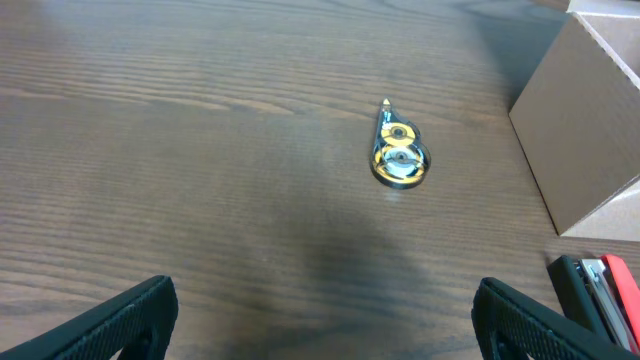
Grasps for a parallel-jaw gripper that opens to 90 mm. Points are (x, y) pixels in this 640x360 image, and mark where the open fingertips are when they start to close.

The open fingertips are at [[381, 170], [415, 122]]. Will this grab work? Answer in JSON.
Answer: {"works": false, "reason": "finger_hits_object"}

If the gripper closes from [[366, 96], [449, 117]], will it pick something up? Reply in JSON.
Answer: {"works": false, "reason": "slips"}

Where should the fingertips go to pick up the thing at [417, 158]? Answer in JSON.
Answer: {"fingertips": [[359, 139], [439, 149]]}

